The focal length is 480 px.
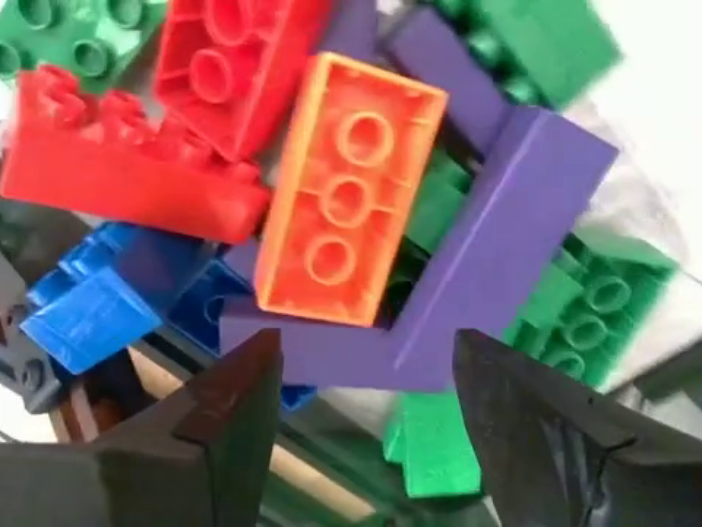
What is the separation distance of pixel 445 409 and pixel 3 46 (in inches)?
7.10

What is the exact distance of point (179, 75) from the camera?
117 millimetres

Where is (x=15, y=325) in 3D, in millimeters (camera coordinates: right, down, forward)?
(-101, 19, 132)

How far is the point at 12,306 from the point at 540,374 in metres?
0.144

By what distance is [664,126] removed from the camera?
16.5 centimetres

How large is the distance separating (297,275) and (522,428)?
0.213ft

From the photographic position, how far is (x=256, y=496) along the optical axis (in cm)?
8.3

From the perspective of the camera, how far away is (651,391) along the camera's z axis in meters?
0.224

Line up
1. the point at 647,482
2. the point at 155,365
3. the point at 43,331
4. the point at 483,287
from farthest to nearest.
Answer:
the point at 155,365 > the point at 483,287 > the point at 43,331 > the point at 647,482

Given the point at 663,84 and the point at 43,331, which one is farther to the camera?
the point at 663,84

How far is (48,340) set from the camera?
111 millimetres

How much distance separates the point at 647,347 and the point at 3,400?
292mm

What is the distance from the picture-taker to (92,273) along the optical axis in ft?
0.350

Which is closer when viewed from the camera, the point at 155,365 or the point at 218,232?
the point at 218,232

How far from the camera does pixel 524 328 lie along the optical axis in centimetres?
16.8

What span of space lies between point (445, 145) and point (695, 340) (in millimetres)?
156

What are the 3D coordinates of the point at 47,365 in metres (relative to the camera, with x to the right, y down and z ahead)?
(-0.086, 0.029, 0.126)

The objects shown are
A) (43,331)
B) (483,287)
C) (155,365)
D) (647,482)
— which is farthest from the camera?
(155,365)

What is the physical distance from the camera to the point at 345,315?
127 mm

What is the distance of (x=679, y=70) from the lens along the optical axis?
0.515 ft

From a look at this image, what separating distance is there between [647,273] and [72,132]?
170 mm

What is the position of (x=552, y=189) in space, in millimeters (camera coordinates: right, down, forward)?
(53, -20, 130)

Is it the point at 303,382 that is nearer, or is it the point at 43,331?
the point at 43,331
